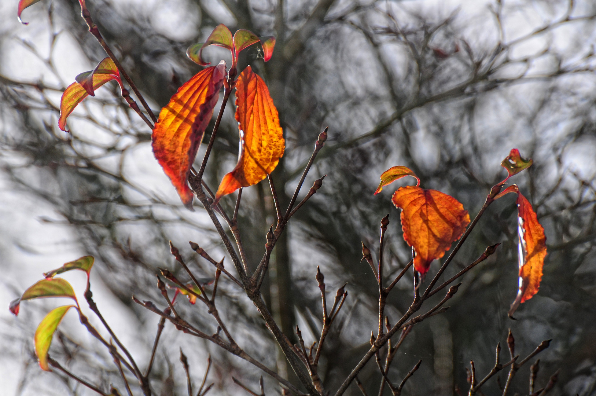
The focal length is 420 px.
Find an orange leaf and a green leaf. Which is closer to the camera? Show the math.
Orange leaf: pixel (186, 126), depth ≈ 20.2 cm
Green leaf: pixel (44, 292), depth ≈ 26.3 cm
Comparison: 20.2 < 26.3
Closer to the camera: orange leaf
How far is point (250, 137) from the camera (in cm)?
21.0
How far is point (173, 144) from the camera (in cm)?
20.1
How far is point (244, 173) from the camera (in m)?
0.200
